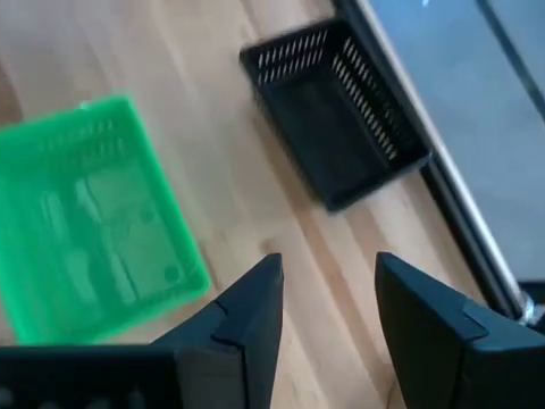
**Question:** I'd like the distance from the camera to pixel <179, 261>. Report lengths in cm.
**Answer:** 31.4

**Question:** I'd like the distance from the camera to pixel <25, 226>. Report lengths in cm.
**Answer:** 29.8

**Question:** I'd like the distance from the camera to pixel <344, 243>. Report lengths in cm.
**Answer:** 34.6

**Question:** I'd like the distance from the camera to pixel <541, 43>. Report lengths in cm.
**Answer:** 171.0

